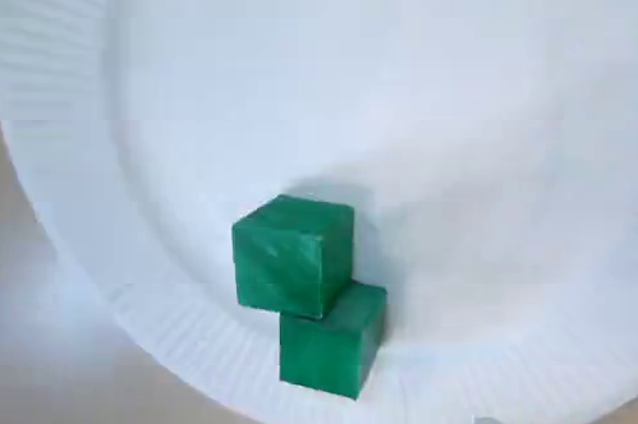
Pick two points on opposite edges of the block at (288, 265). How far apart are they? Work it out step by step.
Actual size ~ 3.5 cm
Edge pixels: (281, 312), (300, 199)
Apparent size = sqrt((300 - 281)**2 + (312 - 199)**2) = 115 px
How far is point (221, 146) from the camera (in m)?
0.138
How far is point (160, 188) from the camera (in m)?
0.148
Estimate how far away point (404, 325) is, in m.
0.147
